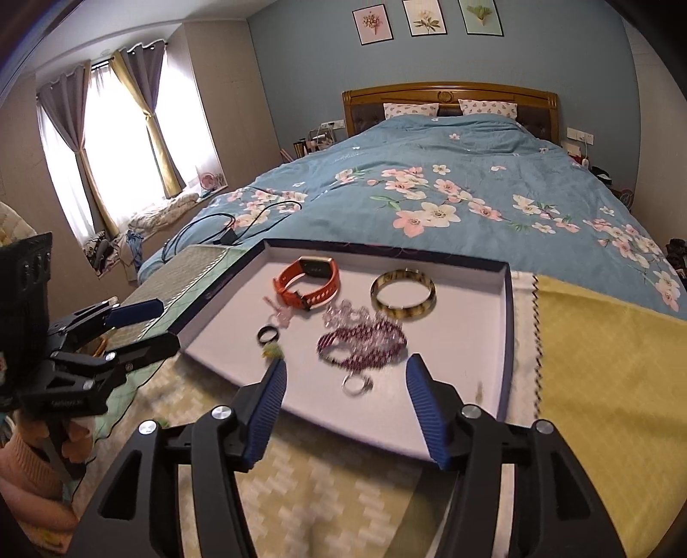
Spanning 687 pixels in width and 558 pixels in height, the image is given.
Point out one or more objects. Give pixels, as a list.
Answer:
- orange watch (311, 283)
- silver ring (357, 385)
- purple bead bracelet (363, 341)
- black ring (267, 334)
- tortoiseshell bangle (402, 294)

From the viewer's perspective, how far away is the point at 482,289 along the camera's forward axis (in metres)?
0.233

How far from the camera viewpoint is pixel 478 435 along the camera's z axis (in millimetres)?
63

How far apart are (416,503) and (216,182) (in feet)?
8.956

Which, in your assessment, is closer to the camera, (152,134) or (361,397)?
(361,397)

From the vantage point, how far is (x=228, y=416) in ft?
0.235

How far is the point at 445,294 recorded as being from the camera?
0.784 feet

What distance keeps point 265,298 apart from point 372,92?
225.0 cm

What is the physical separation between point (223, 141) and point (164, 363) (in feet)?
8.197

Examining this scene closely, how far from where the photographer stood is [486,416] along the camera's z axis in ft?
0.231

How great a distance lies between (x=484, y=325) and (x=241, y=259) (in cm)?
28.2

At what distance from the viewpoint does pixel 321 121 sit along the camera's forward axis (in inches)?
85.27

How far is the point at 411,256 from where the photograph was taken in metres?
0.258

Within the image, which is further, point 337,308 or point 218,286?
point 218,286

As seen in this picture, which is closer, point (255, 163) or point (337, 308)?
point (337, 308)

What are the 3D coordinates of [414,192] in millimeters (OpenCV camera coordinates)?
(165, -246, 574)

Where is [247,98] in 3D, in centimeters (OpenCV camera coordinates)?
(-99.3, -203.6, 199.6)

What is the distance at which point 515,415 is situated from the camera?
140 millimetres
